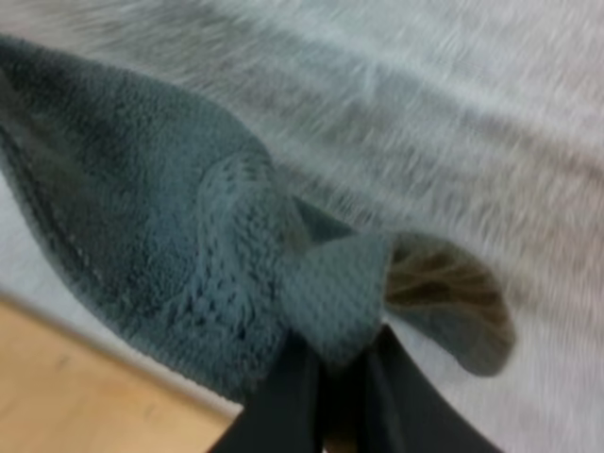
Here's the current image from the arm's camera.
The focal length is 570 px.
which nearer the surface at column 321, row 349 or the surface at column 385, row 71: surface at column 321, row 349
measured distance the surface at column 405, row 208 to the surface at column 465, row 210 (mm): 32
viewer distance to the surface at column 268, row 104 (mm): 331
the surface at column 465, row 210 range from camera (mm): 309
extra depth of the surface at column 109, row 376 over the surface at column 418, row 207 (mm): 55
